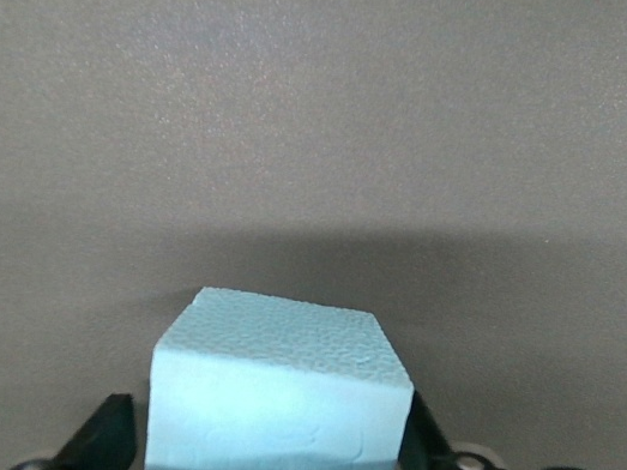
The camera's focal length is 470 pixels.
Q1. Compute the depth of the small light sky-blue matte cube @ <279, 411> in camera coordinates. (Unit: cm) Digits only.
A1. 10.4

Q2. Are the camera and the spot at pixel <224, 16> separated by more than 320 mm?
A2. no

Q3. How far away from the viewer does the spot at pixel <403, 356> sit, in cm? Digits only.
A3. 15.8

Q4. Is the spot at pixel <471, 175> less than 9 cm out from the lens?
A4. no

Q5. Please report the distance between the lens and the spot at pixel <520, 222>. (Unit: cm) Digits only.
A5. 15.3

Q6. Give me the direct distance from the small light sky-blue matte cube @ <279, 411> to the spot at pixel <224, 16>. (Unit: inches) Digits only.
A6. 4.5

